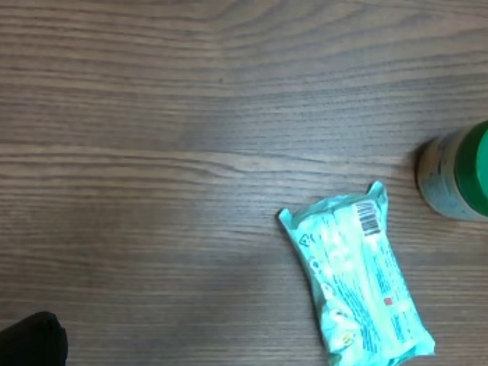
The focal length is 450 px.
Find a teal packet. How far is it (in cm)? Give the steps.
Pixel: (374, 331)
Edge pixels: (313, 297), (399, 270)
Apparent size = √((399 - 313)² + (297 - 270)²) = 90 px
True size ≈ 6.3 cm
Depth = focal length × true size / apparent size = 450 × 6.3 / 90 = 31.5 cm
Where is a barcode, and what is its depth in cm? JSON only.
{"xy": [364, 208], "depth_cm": 32.0}
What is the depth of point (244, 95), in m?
0.331
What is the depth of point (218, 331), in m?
0.316
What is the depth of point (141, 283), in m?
0.309
